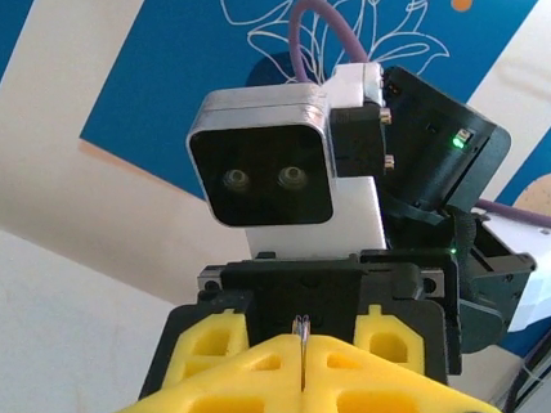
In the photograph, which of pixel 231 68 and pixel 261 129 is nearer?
pixel 261 129

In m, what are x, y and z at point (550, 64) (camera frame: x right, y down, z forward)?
(0.362, -0.186, 0.638)

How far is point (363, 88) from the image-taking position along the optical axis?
0.496 feet

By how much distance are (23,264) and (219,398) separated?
2.011 feet

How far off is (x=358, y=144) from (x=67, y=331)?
50.9cm

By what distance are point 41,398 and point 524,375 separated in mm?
723

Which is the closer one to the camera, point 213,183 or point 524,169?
point 213,183

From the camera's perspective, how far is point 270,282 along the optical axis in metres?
0.177

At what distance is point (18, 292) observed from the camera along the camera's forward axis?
0.574m

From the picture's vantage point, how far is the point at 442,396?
0.069 m

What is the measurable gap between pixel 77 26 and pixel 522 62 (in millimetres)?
563

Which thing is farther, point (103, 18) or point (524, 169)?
point (524, 169)

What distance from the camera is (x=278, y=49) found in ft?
2.046

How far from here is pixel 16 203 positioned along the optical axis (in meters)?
0.701

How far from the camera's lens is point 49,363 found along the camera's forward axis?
1.711ft

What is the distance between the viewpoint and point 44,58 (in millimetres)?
622

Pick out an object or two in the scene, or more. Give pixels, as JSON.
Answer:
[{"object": "keyring", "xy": [301, 332]}]

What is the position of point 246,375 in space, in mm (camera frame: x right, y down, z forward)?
(-4, 25, 78)
